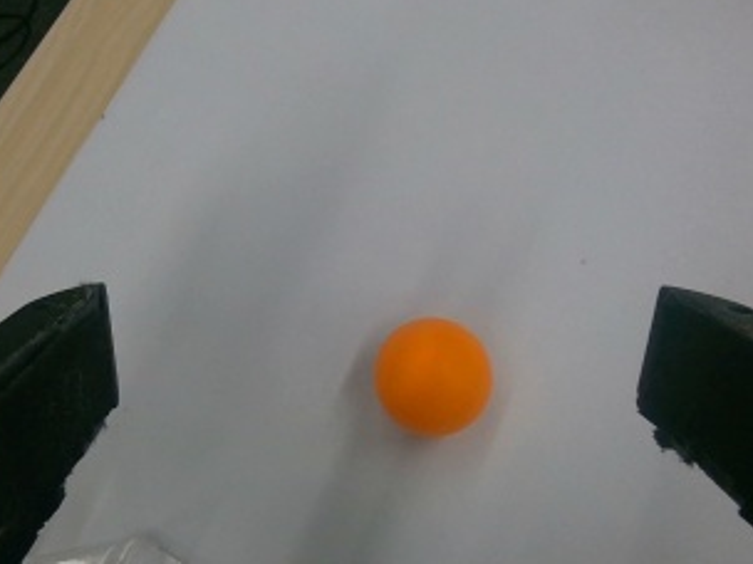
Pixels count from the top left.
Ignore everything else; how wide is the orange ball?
3.9 cm.

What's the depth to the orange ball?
17.7 cm.

